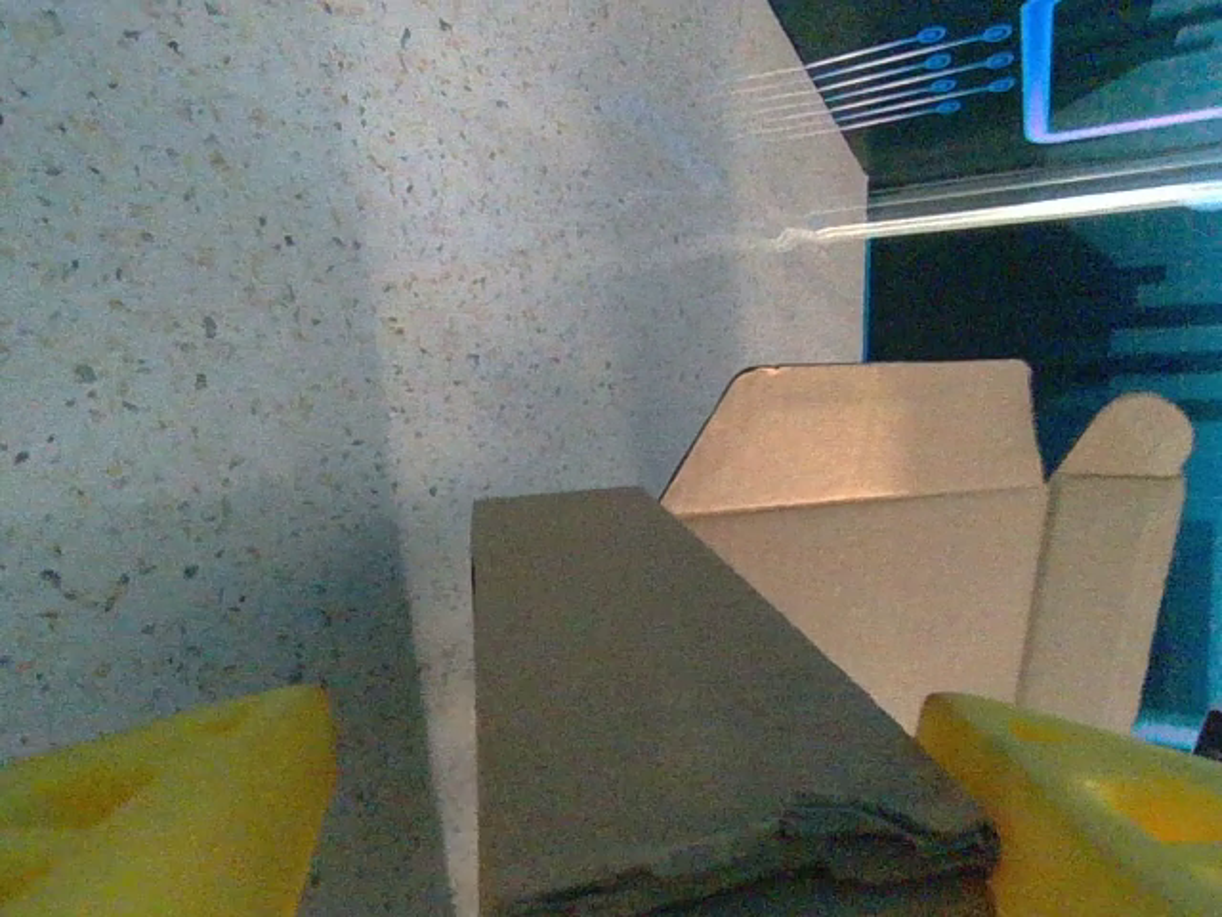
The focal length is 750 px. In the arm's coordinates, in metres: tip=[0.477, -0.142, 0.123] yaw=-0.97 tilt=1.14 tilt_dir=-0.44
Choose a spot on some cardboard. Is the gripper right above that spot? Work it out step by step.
Cardboard: pixel (676, 753)
Spot straight below the gripper: (621, 730)
Error right in the picture ≈ -0.003 m
Error up in the picture ≈ -0.001 m
Picture right, in the arm's axes = (cos(yaw), sin(yaw)) = (cos(-0.97), sin(-0.97)) = (0.565, -0.825)
Picture up, in the arm's axes = (-sin(yaw), cos(yaw)) = (0.825, 0.565)
Move = error right × picture right + error up × picture up = -0.003 × (0.565, -0.825) + (-0.001) × (0.825, 0.565) = (-0.003, 0.002) m
New position = tip + move = (0.477, -0.142) + (-0.003, 0.002) = (0.474, -0.140) m
Length of the move = √((-0.003)² + 0.002²) = 0.004 m
Lined up (within 0.02 m)? 0.004 < 0.02, so yes
